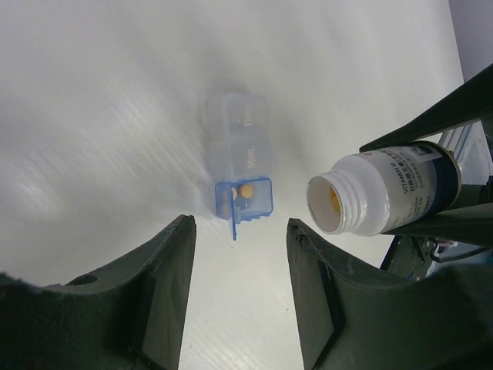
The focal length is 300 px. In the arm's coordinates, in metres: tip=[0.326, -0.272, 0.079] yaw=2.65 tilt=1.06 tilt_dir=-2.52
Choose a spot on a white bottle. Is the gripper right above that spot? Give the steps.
White bottle: pixel (375, 192)
Going straight down, the gripper lands at: (181, 216)
Gap right in the picture ≈ 0.063 m
Gap up in the picture ≈ 0.016 m
Picture right, in the arm's axes = (cos(yaw), sin(yaw)) = (cos(2.65), sin(2.65)) = (-0.882, 0.472)
Picture up, in the arm's axes = (-sin(yaw), cos(yaw)) = (-0.472, -0.882)
Move = gap right * picture right + gap up * picture up = 0.063 * (-0.882, 0.472) + 0.016 * (-0.472, -0.882) = (-0.063, 0.016) m
New position = tip + move = (0.326, -0.272) + (-0.063, 0.016) = (0.263, -0.256) m
Length of the move = sqrt((-0.063)^2 + 0.016^2) = 0.065 m
Lined up (within 0.02 m)? 0.065 >= 0.02, so no
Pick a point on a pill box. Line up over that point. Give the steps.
Pill box: pixel (240, 152)
Going straight down, the gripper lands at: (181, 216)
Gap right in the picture ≈ 0.032 m
Gap up in the picture ≈ 0.042 m
Picture right, in the arm's axes = (cos(yaw), sin(yaw)) = (cos(2.65), sin(2.65)) = (-0.882, 0.472)
Picture up, in the arm's axes = (-sin(yaw), cos(yaw)) = (-0.472, -0.882)
Move = gap right * picture right + gap up * picture up = 0.032 * (-0.882, 0.472) + 0.042 * (-0.472, -0.882) = (-0.048, -0.022) m
New position = tip + move = (0.326, -0.272) + (-0.048, -0.022) = (0.278, -0.294) m
Length of the move = sqrt((-0.048)^2 + (-0.022)^2) = 0.053 m
Lined up to begin with (within 0.02 m)? 0.053 >= 0.02, so no
